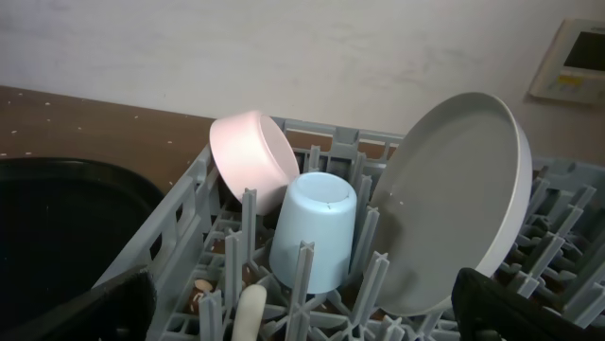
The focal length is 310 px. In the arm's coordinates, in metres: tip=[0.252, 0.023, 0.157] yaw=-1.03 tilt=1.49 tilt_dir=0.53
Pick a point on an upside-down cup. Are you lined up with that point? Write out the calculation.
Upside-down cup: pixel (316, 231)
Where the gripper would land if lowered vertically: below the image
Gap right in the image ≈ 0.020 m
Gap up in the image ≈ 0.115 m
Image right, in the arm's axes = (cos(yaw), sin(yaw)) = (cos(-1.03), sin(-1.03)) = (0.515, -0.857)
Image up, in the arm's axes = (-sin(yaw), cos(yaw)) = (0.857, 0.515)
Move = gap right × image right + gap up × image up = 0.020 × (0.515, -0.857) + 0.115 × (0.857, 0.515) = (0.109, 0.042) m
Target = tip + move = (0.252, 0.023) + (0.109, 0.042) = (0.361, 0.065) m
Length of the move = √(0.109² + 0.042²) = 0.117 m
Lined up (within 0.02 m)? 0.117 ≥ 0.02, so no
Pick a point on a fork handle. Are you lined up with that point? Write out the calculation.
Fork handle: pixel (251, 310)
Where the gripper would land if lowered vertically: below the image
Gap right in the image ≈ -0.023 m
Gap up in the image ≈ 0.085 m
Image right, in the arm's axes = (cos(yaw), sin(yaw)) = (cos(-1.03), sin(-1.03)) = (0.515, -0.857)
Image up, in the arm's axes = (-sin(yaw), cos(yaw)) = (0.857, 0.515)
Move = gap right × image right + gap up × image up = -0.023 × (0.515, -0.857) + 0.085 × (0.857, 0.515) = (0.061, 0.063) m
Target = tip + move = (0.252, 0.023) + (0.061, 0.063) = (0.313, 0.086) m
Length of the move = √(0.061² + 0.063²) = 0.088 m
Lined up (within 0.02 m)? 0.088 ≥ 0.02, so no
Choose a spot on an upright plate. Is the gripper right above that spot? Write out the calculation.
Upright plate: pixel (454, 227)
Where the gripper would land if lowered vertically: below the image
Gap right in the image ≈ 0.117 m
Gap up in the image ≈ 0.108 m
Image right, in the arm's axes = (cos(yaw), sin(yaw)) = (cos(-1.03), sin(-1.03)) = (0.515, -0.857)
Image up, in the arm's axes = (-sin(yaw), cos(yaw)) = (0.857, 0.515)
Move = gap right × image right + gap up × image up = 0.117 × (0.515, -0.857) + 0.108 × (0.857, 0.515) = (0.153, -0.045) m
Target = tip + move = (0.252, 0.023) + (0.153, -0.045) = (0.405, -0.022) m
Length of the move = √(0.153² + (-0.045)²) = 0.159 m
Lined up (within 0.02 m)? 0.159 ≥ 0.02, so no
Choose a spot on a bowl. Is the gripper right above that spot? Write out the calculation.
Bowl: pixel (251, 152)
Where the gripper would land if lowered vertically: below the image
Gap right in the image ≈ -0.041 m
Gap up in the image ≈ 0.190 m
Image right, in the arm's axes = (cos(yaw), sin(yaw)) = (cos(-1.03), sin(-1.03)) = (0.515, -0.857)
Image up, in the arm's axes = (-sin(yaw), cos(yaw)) = (0.857, 0.515)
Move = gap right × image right + gap up × image up = -0.041 × (0.515, -0.857) + 0.190 × (0.857, 0.515) = (0.142, 0.133) m
Target = tip + move = (0.252, 0.023) + (0.142, 0.133) = (0.394, 0.156) m
Length of the move = √(0.142² + 0.133²) = 0.195 m
Lined up (within 0.02 m)? 0.195 ≥ 0.02, so no
